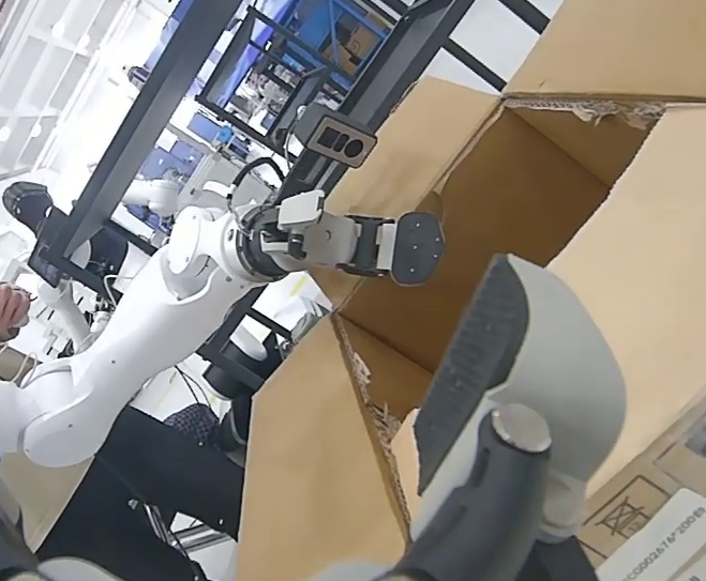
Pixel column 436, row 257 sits 0.413 meters from the camera.
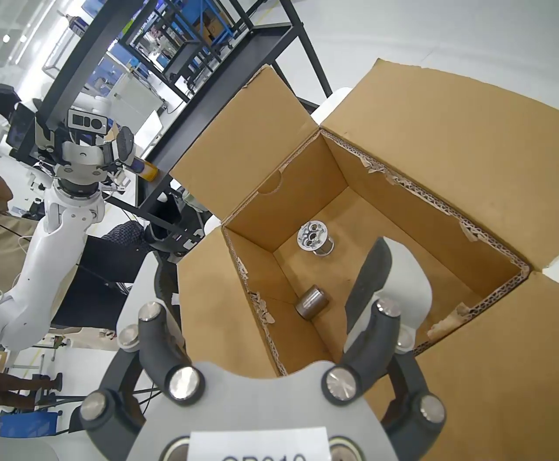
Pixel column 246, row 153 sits 0.354 meters from the camera.
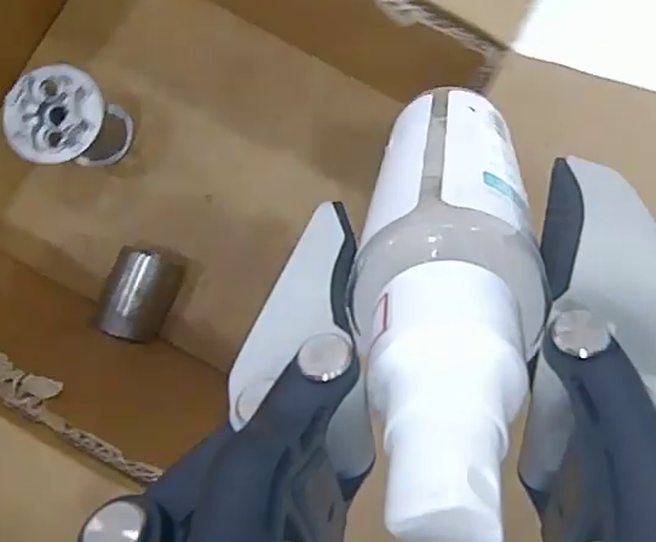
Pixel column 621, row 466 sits 0.070 meters from the camera.
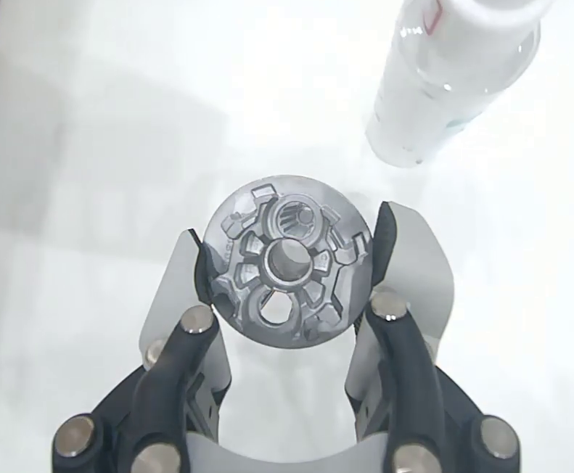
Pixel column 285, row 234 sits 0.107 meters from the camera.
